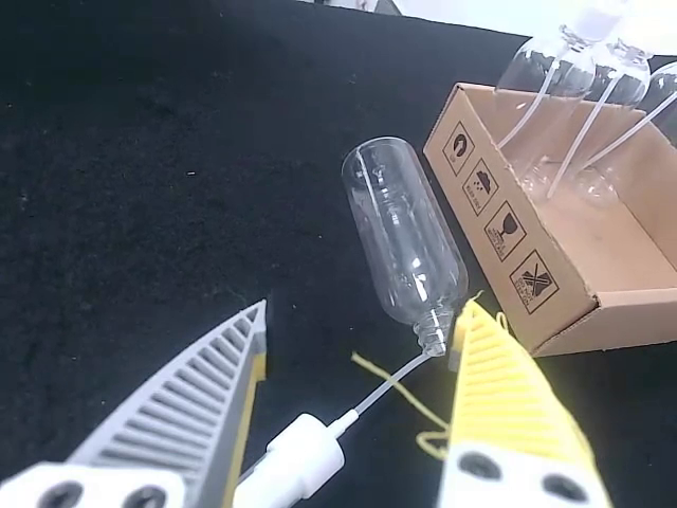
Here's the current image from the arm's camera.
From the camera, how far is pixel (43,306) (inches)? Roughly 7.2 inches from the viewpoint.
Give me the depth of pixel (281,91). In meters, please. I'd say 0.311 meters.
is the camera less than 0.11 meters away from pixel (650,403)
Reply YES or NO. NO
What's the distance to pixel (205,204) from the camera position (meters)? Roughly 0.235 meters.
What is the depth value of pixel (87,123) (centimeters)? Maybe 24.7 centimeters.
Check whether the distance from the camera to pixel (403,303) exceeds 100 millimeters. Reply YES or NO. YES
